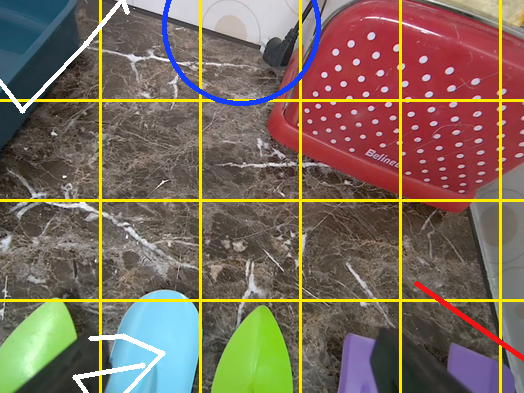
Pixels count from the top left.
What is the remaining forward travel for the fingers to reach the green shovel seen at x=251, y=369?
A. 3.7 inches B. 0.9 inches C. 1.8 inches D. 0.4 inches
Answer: A.
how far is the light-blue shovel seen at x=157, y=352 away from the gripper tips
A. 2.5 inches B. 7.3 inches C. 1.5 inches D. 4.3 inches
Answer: B.
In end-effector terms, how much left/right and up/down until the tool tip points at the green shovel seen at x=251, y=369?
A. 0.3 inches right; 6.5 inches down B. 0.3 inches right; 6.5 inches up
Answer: A.
